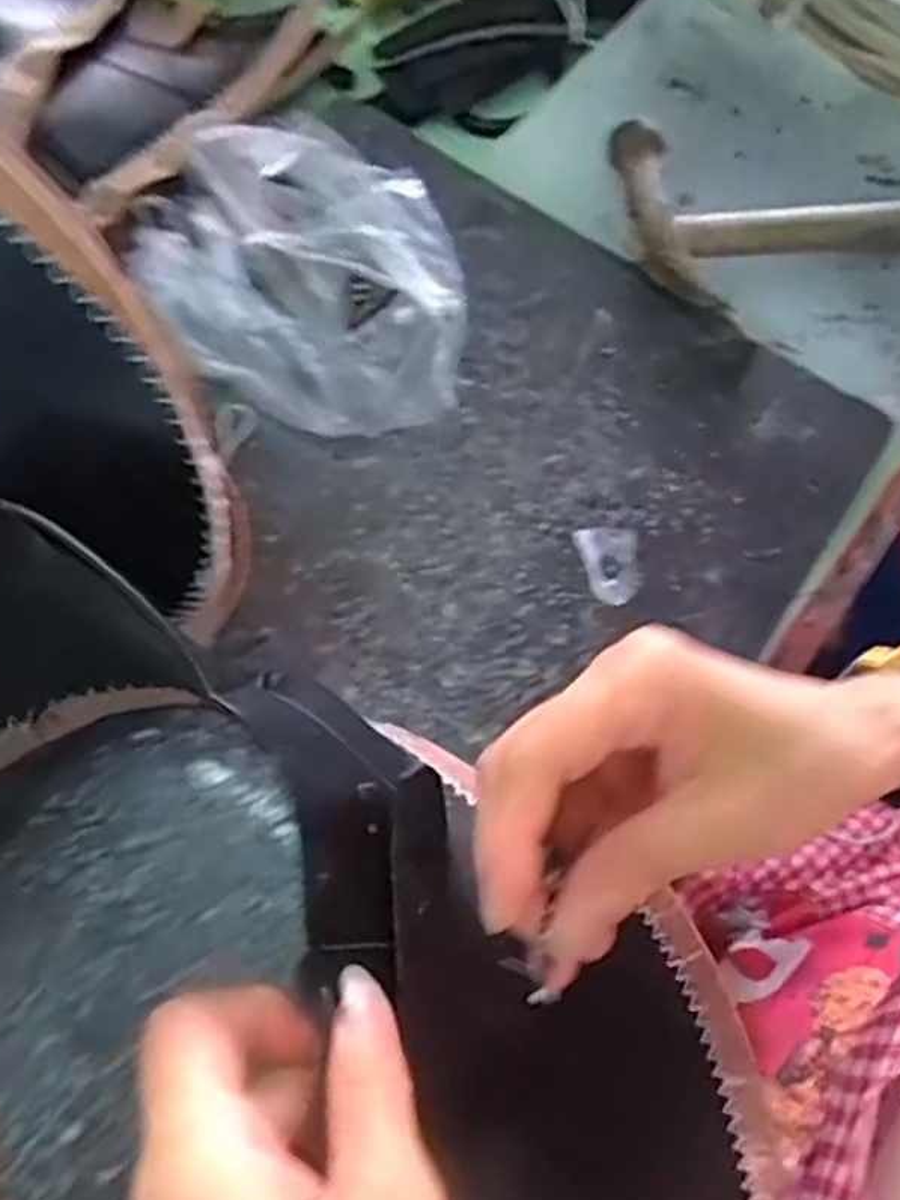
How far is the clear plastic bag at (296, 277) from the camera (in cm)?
39.6
